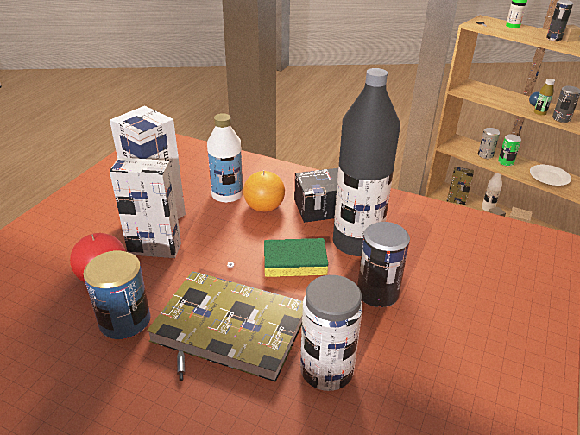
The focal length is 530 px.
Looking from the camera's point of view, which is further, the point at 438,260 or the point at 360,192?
the point at 438,260

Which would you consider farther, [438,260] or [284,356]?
[438,260]

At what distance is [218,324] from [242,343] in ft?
0.167

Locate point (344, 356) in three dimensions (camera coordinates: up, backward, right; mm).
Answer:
(-172, -660, 68)

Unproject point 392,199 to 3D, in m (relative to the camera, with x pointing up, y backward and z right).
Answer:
(0.035, -1.053, 0.202)

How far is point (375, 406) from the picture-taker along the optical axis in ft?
2.243

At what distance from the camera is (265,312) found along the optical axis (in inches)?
30.74

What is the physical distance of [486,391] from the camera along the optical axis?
0.704m

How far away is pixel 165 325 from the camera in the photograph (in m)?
0.757

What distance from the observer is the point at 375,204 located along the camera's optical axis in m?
0.853

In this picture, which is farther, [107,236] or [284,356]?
[107,236]

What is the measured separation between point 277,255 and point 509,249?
16.16 inches

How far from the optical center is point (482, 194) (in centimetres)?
259.3

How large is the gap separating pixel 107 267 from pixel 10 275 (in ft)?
0.824

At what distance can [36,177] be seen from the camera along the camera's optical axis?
2.658 meters

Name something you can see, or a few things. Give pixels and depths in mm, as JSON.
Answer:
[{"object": "can", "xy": [382, 263], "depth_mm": 763}, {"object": "book", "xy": [230, 324], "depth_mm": 760}, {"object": "bottle", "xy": [224, 160], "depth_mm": 983}, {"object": "box", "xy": [147, 206], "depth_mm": 844}]

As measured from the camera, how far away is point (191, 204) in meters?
1.032

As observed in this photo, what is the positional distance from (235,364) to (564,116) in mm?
1775
